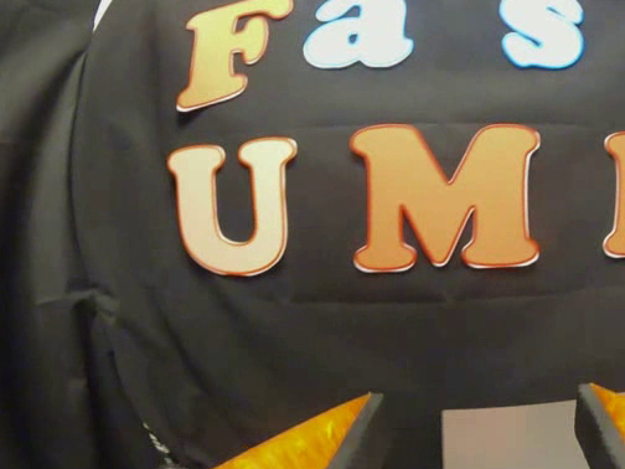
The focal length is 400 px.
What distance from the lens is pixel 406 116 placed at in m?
0.642

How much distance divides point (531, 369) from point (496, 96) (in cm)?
59.0

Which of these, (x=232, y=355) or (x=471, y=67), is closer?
(x=471, y=67)

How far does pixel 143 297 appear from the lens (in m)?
0.868

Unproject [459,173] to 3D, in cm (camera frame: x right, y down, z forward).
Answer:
(24.0, -11.9, 62.5)

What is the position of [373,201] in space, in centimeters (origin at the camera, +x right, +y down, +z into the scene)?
(10.4, -6.4, 67.5)

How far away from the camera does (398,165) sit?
654mm

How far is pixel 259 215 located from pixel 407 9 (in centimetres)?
51.3

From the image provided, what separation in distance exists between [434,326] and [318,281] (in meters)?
0.233

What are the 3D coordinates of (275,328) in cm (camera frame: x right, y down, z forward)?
(-8.3, 20.7, 77.9)

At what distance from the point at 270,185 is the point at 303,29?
34.7 cm

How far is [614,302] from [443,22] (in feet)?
2.260

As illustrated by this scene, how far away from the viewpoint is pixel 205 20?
29.39 inches

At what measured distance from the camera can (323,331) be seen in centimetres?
75.0

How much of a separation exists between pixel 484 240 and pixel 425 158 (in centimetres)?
18.8

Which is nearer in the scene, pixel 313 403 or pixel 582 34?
pixel 582 34

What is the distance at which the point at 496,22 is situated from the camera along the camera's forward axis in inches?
22.69

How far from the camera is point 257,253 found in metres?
0.761

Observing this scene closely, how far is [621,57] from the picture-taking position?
1.669 ft

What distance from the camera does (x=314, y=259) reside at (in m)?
0.729

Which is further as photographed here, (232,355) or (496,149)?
(232,355)
